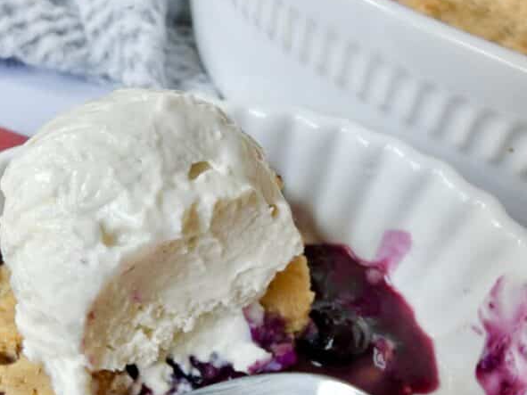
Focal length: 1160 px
Who is nearer to the camera, the scoop of vanilla ice cream seen at (138,241) or the point at (312,329)? Return JSON.
Answer: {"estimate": "scoop of vanilla ice cream seen at (138,241)"}
Depth reading at the point at (492,161) (mm)? A rough figure will do. Return JSON.
Answer: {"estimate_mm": 262}
What depth would a depth sensor at the camera report for the point at (486,385) (mm)? A rough figure will do. Return JSON.
Answer: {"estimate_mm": 243}
How far is the point at (189,366) from me, looking through this camera (mm)? A rough figure will do. Return JSON.
Answer: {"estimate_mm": 239}
Kindly provide the distance between the point at (486,385) and the scoop of vanilla ice cream seen at (138,241). Give it in mm. A rough figure will do. Return JSON.
Answer: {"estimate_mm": 82}
